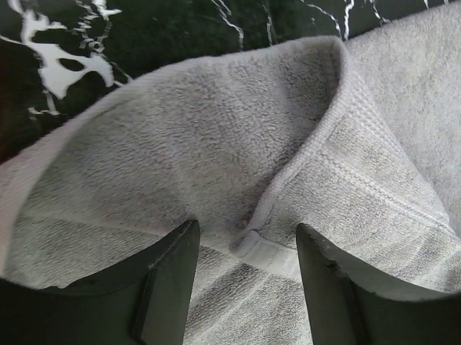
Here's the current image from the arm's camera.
How far ahead of the fingertips is the cloth at <364, 140>, measured along the gripper's pointing direction?
about 31 mm
Sideways adjustment for the cloth at <364, 140>?
right by 55 mm
